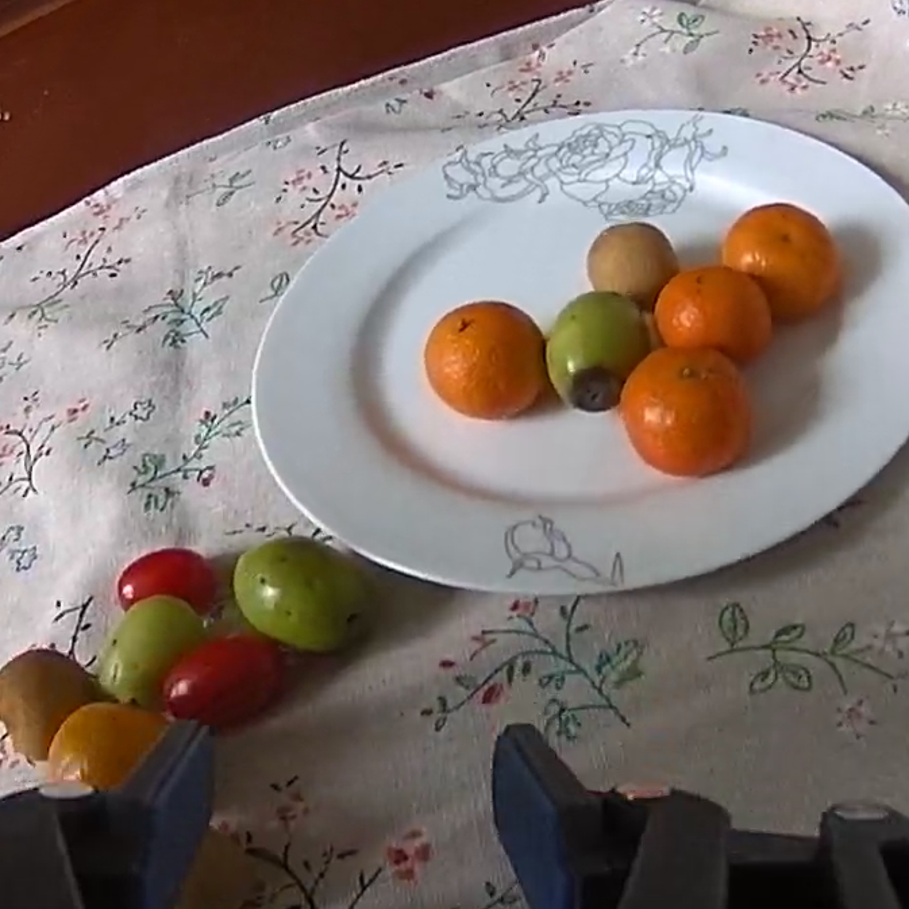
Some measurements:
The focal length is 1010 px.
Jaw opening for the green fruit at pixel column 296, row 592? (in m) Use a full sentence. A grasp on the green fruit at pixel column 296, row 592 requires a jaw opening of about 0.034 metres.
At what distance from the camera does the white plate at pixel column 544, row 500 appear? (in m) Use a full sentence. The depth of the white plate at pixel column 544, row 500 is 0.245 metres.
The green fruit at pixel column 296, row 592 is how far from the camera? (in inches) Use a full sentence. Relative to the camera, the green fruit at pixel column 296, row 592 sits at a depth of 9.3 inches.
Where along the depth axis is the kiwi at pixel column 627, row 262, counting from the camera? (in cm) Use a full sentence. The estimated depth of the kiwi at pixel column 627, row 262 from the camera is 26.4 centimetres.
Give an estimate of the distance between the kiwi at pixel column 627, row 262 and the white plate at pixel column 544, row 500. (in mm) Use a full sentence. The 3D distance between the kiwi at pixel column 627, row 262 and the white plate at pixel column 544, row 500 comes to 74 millimetres.
